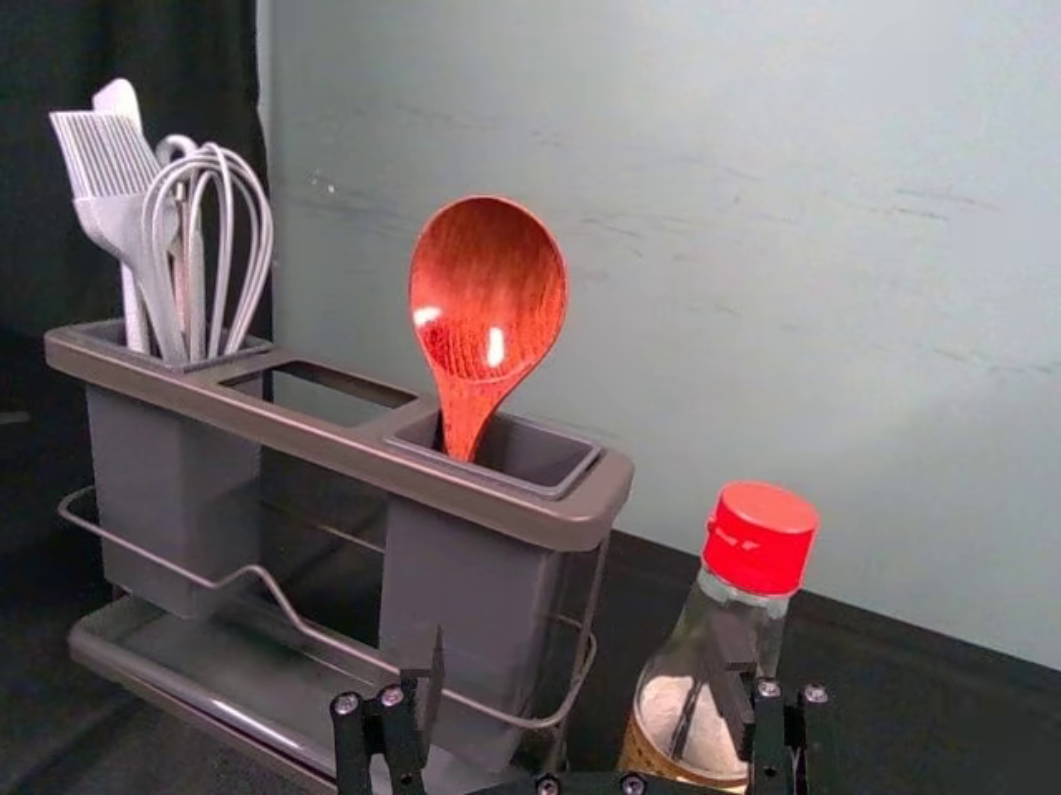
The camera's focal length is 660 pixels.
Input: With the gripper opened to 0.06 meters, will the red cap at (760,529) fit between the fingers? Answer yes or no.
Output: Yes.
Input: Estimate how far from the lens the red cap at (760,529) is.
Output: Maybe 0.179 meters.
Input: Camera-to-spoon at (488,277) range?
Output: Roughly 0.241 meters from the viewpoint.
